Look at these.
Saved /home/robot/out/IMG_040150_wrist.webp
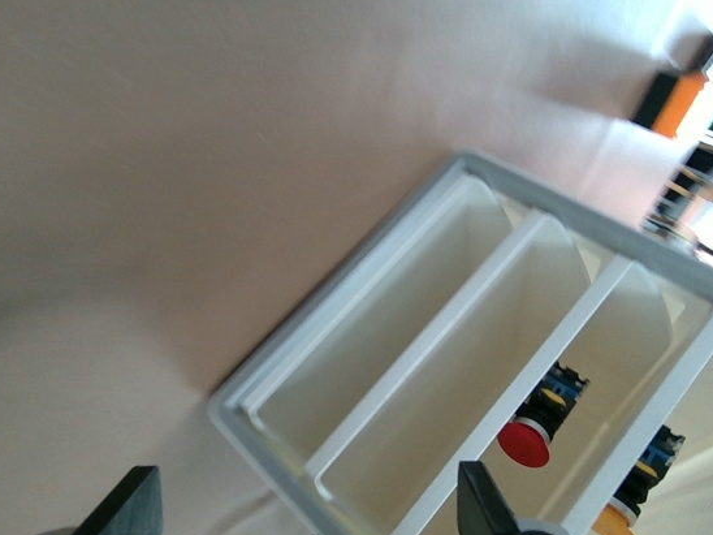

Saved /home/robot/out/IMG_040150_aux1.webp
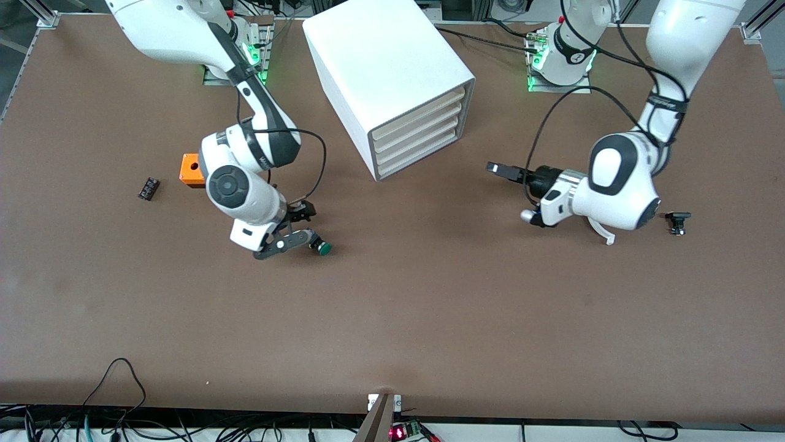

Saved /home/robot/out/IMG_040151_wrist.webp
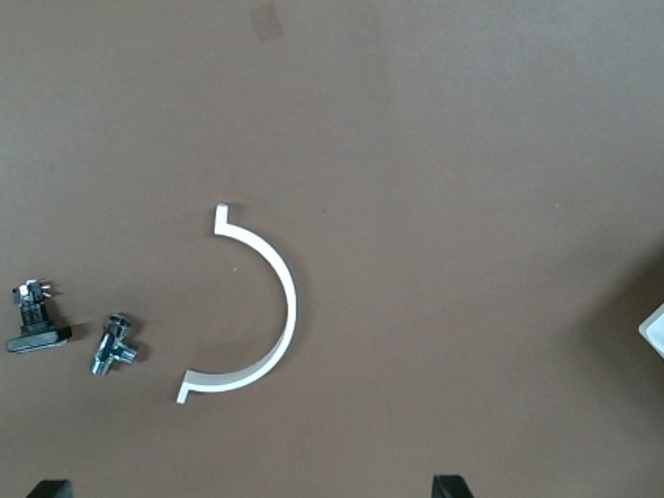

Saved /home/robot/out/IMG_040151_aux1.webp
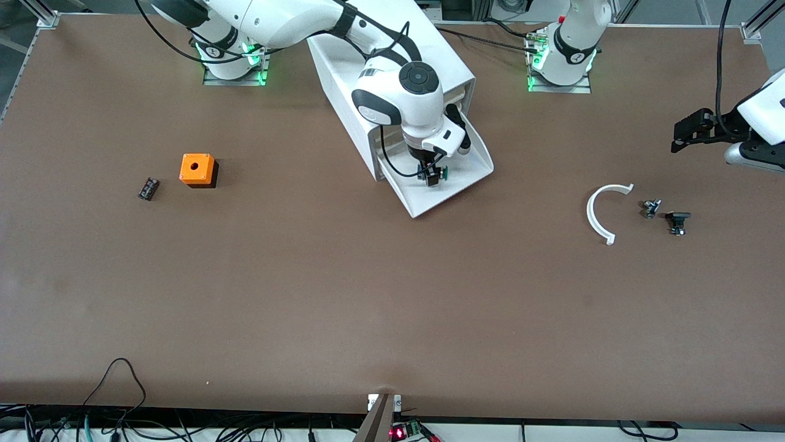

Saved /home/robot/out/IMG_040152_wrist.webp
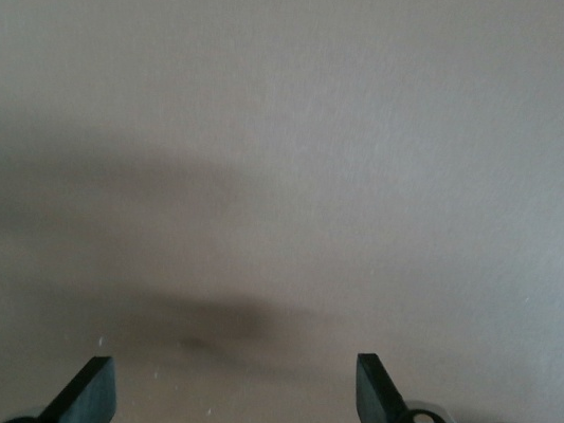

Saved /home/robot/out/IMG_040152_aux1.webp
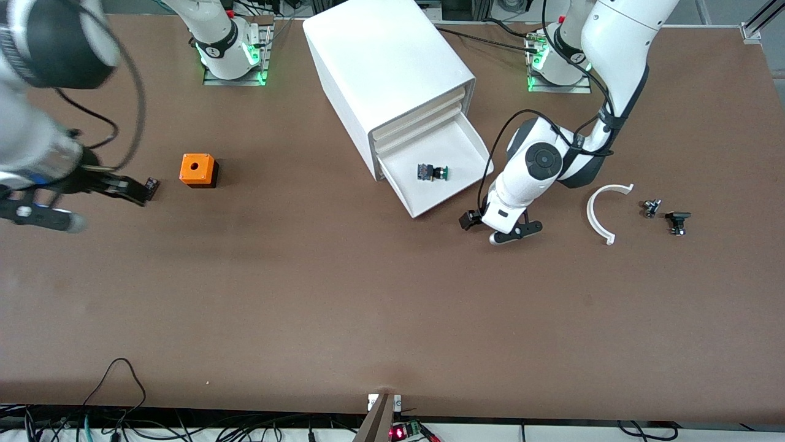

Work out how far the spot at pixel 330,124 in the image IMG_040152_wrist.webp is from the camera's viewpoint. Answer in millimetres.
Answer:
From where the picture was taken, the spot at pixel 330,124 in the image IMG_040152_wrist.webp is about 190 mm away.
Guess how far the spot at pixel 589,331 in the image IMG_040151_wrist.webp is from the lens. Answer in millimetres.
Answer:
Looking through the camera, the spot at pixel 589,331 in the image IMG_040151_wrist.webp is about 603 mm away.
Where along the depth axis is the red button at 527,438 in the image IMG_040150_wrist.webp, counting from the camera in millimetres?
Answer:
Looking through the camera, the red button at 527,438 in the image IMG_040150_wrist.webp is about 352 mm away.
